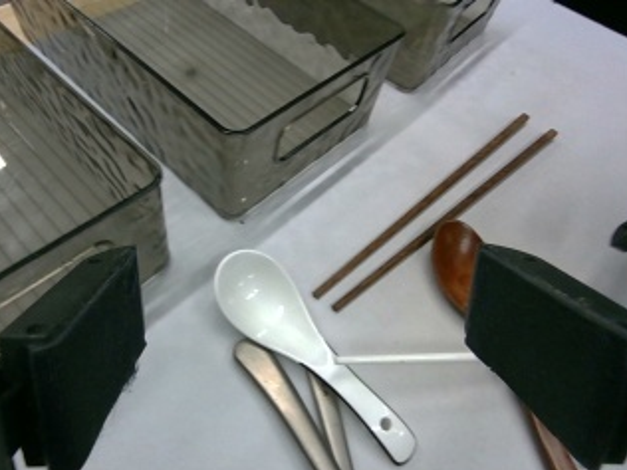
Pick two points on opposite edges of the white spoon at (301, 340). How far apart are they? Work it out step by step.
True span ≈ 13.4 cm
Opposite edges: (222, 261), (411, 451)
Span in pixels = √((411 − 222)² + (451 − 261)²) = 268 px
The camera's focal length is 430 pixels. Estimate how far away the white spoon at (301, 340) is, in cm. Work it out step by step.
Distance = focal length × true span / span in pixels = 430 × 13.4 / 268 = 21.5 cm
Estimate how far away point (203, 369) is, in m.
0.224
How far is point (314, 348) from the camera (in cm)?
22.4
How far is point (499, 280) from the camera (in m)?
0.085
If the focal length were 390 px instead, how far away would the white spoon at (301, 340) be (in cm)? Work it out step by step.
Distance = focal length × true span / span in pixels = 390 × 13.4 / 268 = 19.5 cm
